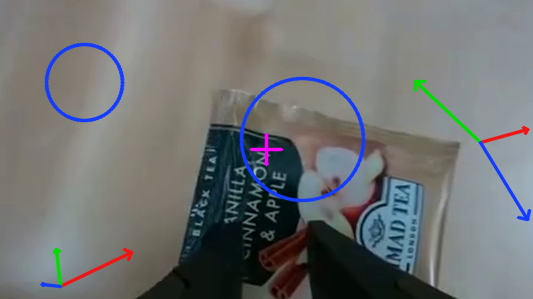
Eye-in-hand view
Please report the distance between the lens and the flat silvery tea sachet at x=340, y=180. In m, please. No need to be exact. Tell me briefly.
Estimated at 0.10m.
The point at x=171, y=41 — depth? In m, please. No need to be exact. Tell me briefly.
About 0.11m from the camera.
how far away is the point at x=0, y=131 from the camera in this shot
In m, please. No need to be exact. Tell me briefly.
Close to 0.09m.
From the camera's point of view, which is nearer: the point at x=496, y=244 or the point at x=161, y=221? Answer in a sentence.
Pretty sure it's the point at x=161, y=221.
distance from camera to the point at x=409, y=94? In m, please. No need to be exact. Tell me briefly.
Approximately 0.12m.
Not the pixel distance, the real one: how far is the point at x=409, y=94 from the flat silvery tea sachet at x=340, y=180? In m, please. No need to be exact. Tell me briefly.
~0.04m
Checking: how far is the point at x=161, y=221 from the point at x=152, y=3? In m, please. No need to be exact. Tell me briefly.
Roughly 0.06m.
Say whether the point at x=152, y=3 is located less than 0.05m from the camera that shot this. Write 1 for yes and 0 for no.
0
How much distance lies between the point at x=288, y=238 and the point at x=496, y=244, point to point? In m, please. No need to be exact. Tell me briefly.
0.06m or so.
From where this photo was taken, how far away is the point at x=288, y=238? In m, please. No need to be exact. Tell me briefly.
Close to 0.10m.
